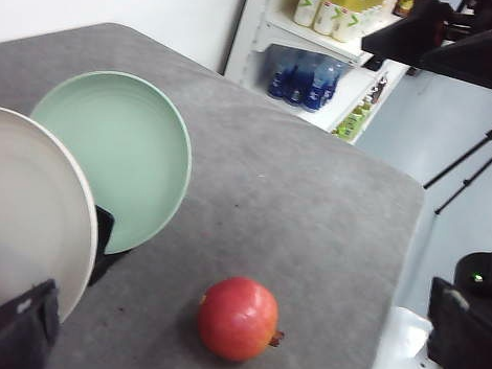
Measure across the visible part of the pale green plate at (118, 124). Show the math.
Actual span ≈ 20.3 cm
Edge pixels: (82, 74), (165, 224)
Span in the image = √((165 − 82)² + (224 − 74)²) = 171 px
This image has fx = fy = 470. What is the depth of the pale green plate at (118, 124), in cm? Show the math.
Distance = focal length × actual span ÷ span in the image = 470 × 20.3 ÷ 171 = 55.8 cm
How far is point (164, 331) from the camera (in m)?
0.49
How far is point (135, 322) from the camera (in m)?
0.49
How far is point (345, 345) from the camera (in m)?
0.55
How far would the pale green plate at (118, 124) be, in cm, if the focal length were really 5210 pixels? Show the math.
Distance = focal length × actual span ÷ span in the image = 5210 × 20.3 ÷ 171 = 618.5 cm
